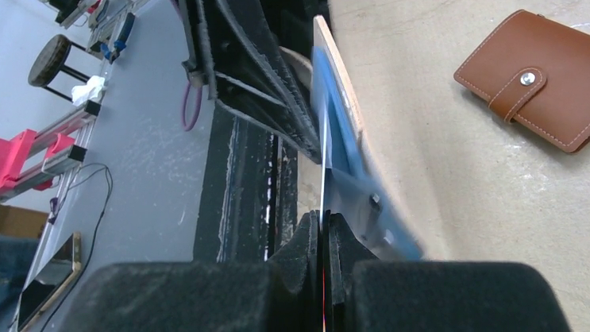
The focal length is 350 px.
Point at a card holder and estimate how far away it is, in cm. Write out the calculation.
Location: (557, 81)
Edges: (529, 128), (578, 31)
Span in pixels = sqrt((578 - 529)^2 + (128 - 31)^2) = 109 px
Real span ≈ 7.8 cm
Depth = focal length * real span / span in pixels = 350 * 7.8 / 109 = 25.0 cm
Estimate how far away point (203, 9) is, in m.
0.17
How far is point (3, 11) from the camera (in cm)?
226.3
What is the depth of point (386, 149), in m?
0.31
